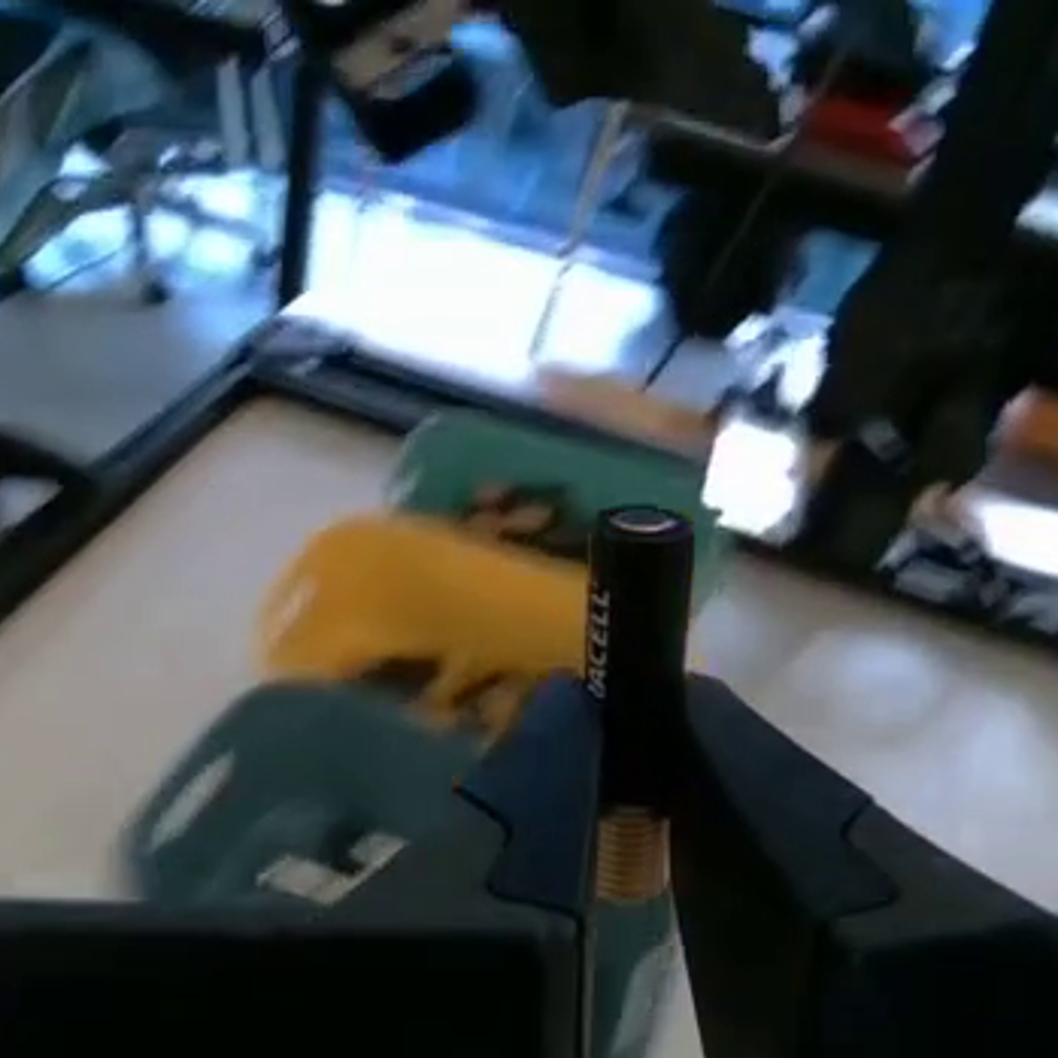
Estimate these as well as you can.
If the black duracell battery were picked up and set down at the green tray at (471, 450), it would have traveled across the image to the left.
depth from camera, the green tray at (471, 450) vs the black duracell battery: farther
